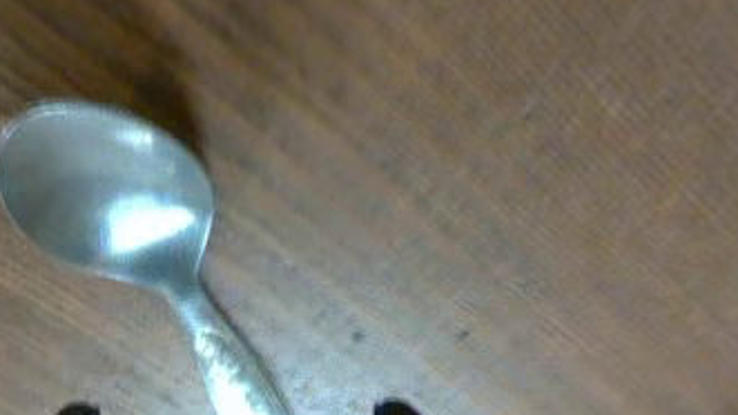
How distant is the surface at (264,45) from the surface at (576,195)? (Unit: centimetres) Approximately 6.3 cm.
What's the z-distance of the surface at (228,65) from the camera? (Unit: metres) 0.110 m, roughly.
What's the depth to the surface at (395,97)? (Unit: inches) That's 4.7 in.
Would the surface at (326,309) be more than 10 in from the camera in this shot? no
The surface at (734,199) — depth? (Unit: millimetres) It's 146 mm away.
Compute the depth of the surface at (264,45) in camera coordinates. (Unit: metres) Somewhere near 0.111 m.
